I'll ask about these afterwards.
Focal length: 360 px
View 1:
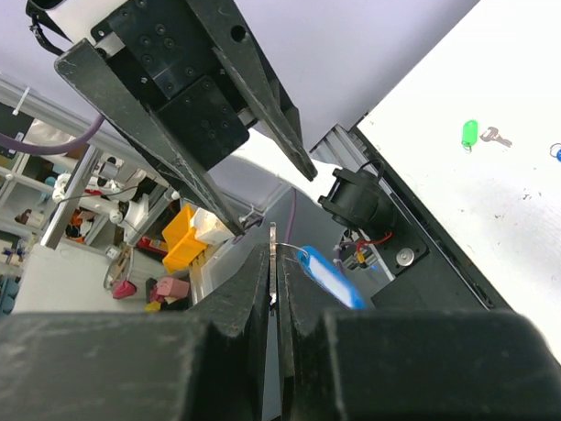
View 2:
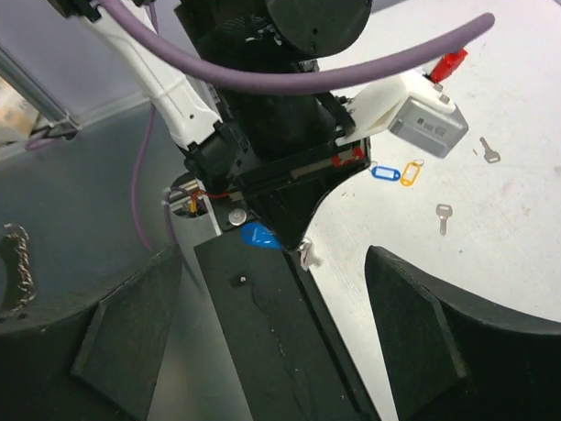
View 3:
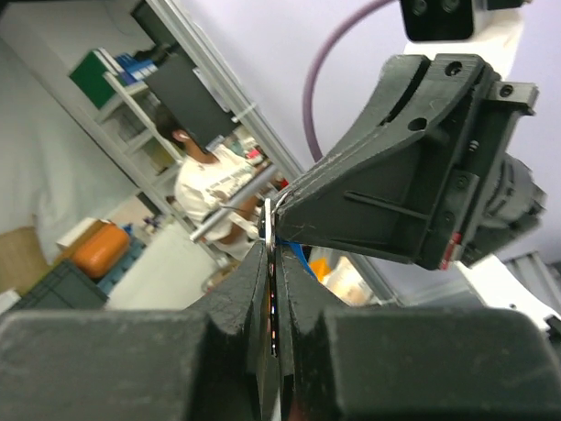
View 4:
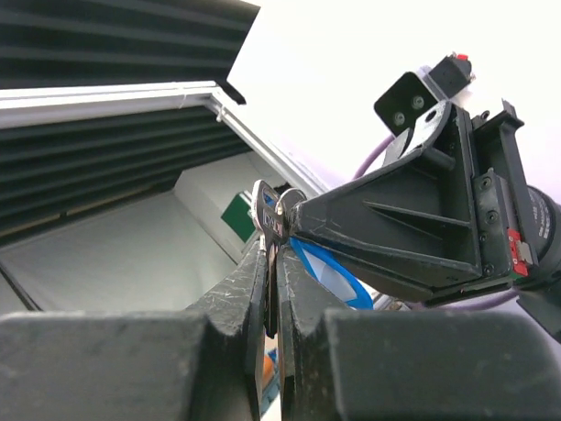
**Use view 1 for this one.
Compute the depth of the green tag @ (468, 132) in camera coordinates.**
23 inches

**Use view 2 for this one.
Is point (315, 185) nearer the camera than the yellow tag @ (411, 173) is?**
yes

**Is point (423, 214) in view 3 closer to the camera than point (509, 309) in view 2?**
no

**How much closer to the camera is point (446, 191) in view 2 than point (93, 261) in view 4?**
72 inches

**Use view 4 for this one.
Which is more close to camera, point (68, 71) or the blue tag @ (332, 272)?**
the blue tag @ (332, 272)

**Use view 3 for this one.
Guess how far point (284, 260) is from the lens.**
5 inches

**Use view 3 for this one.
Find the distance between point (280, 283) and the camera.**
4 inches

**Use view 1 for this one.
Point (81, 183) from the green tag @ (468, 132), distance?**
32 inches

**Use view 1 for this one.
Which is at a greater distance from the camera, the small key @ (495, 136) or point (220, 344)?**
the small key @ (495, 136)

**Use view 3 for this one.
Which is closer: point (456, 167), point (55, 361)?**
point (55, 361)

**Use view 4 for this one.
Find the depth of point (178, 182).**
124 inches

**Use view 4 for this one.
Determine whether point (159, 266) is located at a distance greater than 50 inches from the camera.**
yes

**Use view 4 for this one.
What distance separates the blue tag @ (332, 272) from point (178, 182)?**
124 inches

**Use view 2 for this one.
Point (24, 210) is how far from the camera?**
26 inches

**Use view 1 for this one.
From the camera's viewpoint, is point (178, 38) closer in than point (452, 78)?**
yes

